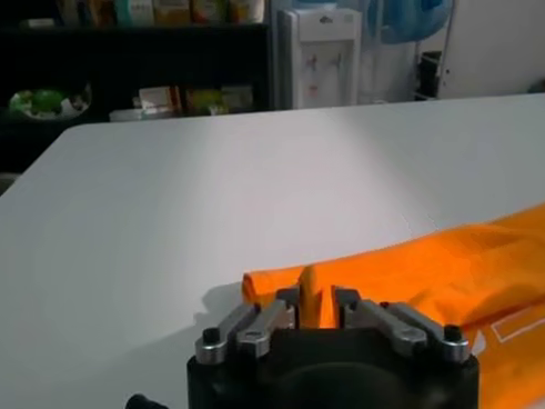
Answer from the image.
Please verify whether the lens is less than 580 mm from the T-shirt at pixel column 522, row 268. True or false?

true

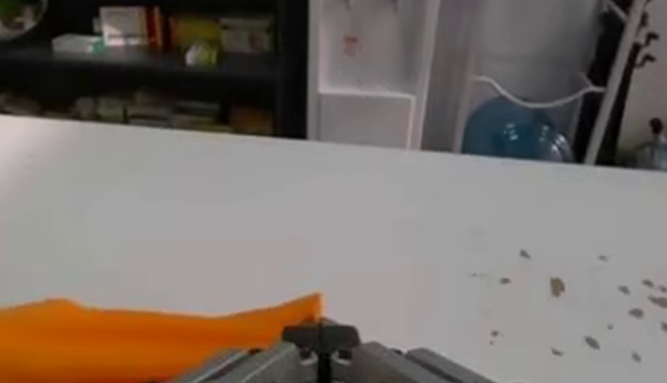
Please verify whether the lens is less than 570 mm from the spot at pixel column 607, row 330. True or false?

true

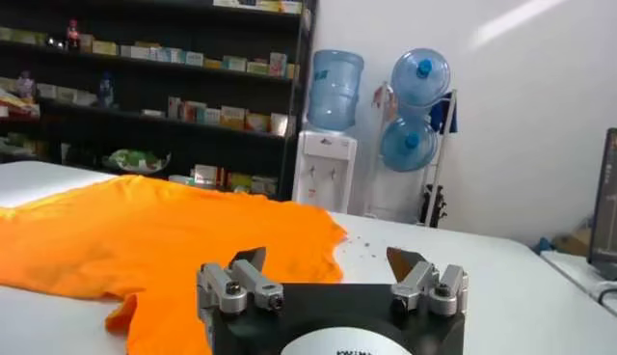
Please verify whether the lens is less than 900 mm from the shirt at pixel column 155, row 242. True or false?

true

